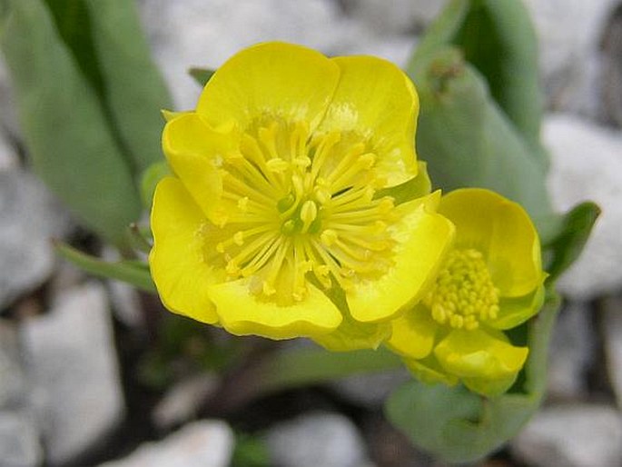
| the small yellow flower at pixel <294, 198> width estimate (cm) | 2.4 |
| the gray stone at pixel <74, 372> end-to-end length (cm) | 1.9 |
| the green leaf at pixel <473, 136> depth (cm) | 14.7 |
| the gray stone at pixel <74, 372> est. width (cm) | 1.0 |
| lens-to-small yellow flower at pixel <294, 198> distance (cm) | 13.1 |
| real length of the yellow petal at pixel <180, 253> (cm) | 1.1 |
